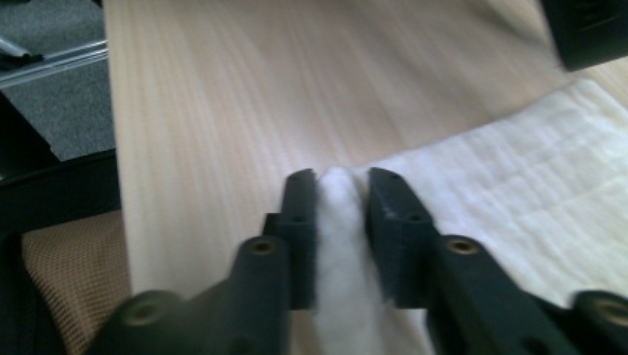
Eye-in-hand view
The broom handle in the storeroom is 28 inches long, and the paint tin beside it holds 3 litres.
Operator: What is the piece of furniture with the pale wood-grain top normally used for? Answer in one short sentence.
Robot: It gives people a flat surface to work at or put things on.
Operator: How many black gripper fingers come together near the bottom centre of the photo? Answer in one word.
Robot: Two
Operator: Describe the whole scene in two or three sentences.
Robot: A black gripper is pinching a white cloth on a table with a pale wood-grain top. Part of a brown mesh surface with a black frame shows at the lower left, with grey carpet above it. A dark object is partly visible at the top right.
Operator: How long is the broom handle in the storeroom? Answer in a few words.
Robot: 28 inches
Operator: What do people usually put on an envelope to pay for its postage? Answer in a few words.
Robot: A postage stamp
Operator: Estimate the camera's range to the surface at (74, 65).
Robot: 102.9 cm
